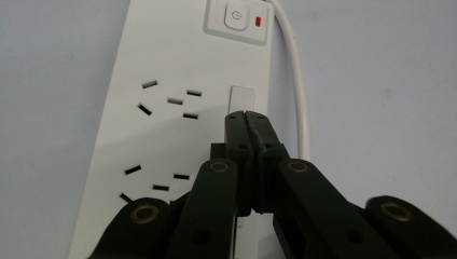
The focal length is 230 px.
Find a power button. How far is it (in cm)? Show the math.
Pixel: (237, 12)
Endpoints: (225, 16), (247, 16)
Span in the image = 247 - 225 = 22 px
Actual span: about 1.3 cm
Distance from the camera = focal length * actual span / span in the image = 230 * 1.3 / 22 = 13.6 cm
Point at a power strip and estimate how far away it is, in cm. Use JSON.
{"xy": [191, 72], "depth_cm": 13.0}
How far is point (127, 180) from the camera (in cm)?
11.2
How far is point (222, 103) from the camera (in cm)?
13.1
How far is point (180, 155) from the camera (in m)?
0.120
